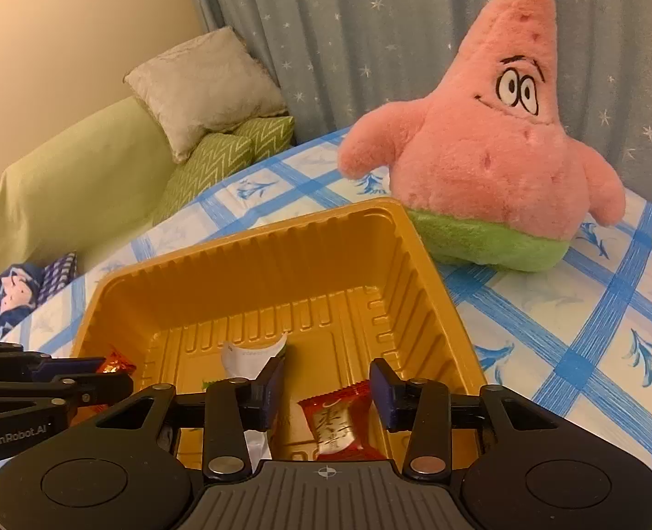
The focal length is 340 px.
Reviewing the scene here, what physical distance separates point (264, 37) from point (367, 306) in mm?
1076

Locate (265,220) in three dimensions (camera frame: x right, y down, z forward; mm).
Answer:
(-70, -51, 389)

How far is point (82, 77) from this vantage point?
94.4 cm

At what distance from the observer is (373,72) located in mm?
712

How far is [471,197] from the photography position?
209 mm

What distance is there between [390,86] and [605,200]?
0.606 metres

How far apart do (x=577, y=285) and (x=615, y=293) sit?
0.044m

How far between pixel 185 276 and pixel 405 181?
7.55 inches

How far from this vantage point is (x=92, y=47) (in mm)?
912

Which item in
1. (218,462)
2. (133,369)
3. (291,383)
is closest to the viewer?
(218,462)

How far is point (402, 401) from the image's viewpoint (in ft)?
0.310

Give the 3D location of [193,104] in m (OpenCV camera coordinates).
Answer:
(-0.410, -0.504, 0.933)

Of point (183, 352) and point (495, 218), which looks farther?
point (183, 352)

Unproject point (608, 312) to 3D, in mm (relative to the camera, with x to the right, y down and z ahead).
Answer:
(239, 36, 217)

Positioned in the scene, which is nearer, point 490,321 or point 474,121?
point 474,121

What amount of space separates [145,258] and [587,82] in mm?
706

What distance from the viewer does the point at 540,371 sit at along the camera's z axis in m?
0.199

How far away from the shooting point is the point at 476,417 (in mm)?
83

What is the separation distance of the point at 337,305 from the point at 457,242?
0.108 meters

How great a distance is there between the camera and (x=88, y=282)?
381mm

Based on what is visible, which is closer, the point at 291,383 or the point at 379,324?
the point at 291,383

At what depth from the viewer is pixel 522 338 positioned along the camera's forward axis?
222 millimetres

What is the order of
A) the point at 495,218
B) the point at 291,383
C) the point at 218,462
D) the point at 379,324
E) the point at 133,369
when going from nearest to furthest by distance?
the point at 218,462 → the point at 133,369 → the point at 495,218 → the point at 291,383 → the point at 379,324
